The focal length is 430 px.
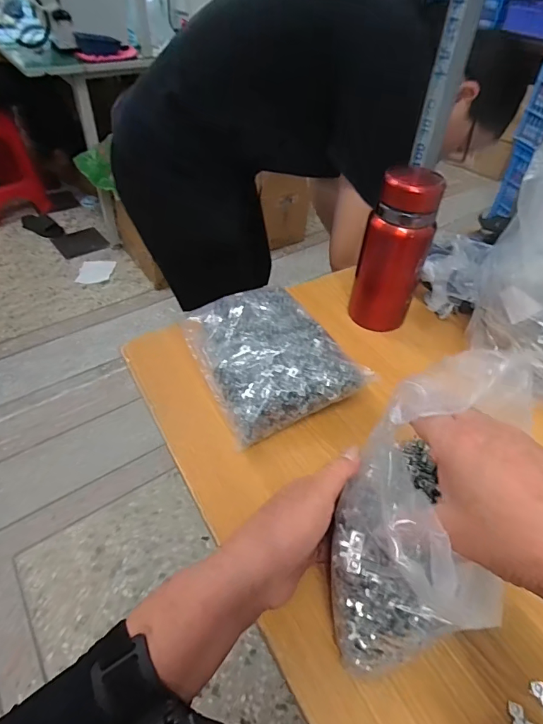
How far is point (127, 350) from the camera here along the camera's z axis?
0.57 m

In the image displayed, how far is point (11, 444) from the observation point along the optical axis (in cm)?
140.6

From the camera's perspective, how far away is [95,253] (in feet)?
7.22

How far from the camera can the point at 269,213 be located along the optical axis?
2072 mm

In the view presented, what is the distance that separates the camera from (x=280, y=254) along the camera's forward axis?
2173mm

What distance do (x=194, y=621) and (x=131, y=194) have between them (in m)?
0.78

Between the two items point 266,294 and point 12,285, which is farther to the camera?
point 12,285

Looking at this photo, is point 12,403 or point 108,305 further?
point 108,305

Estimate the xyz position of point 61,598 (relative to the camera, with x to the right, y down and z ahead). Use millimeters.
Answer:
(-511, 575, 1056)

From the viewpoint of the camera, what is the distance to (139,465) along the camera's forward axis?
132.4 centimetres

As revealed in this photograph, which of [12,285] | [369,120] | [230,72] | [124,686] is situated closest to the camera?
[124,686]

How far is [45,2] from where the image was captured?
157.1 cm

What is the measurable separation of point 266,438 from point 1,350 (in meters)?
1.66

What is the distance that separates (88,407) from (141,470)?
0.36 m

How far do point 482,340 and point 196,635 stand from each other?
477mm

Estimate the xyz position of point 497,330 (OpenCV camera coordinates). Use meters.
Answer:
(0.285, -0.040, 0.549)

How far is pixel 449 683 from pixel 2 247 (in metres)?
2.79

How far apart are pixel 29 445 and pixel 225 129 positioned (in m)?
1.15

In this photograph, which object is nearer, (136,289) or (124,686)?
(124,686)

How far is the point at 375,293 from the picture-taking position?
0.59m

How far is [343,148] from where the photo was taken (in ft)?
2.35

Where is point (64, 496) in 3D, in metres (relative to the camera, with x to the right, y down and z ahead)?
(-0.604, 0.392, 1.268)

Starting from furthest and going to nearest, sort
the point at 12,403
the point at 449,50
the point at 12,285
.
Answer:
1. the point at 12,285
2. the point at 12,403
3. the point at 449,50
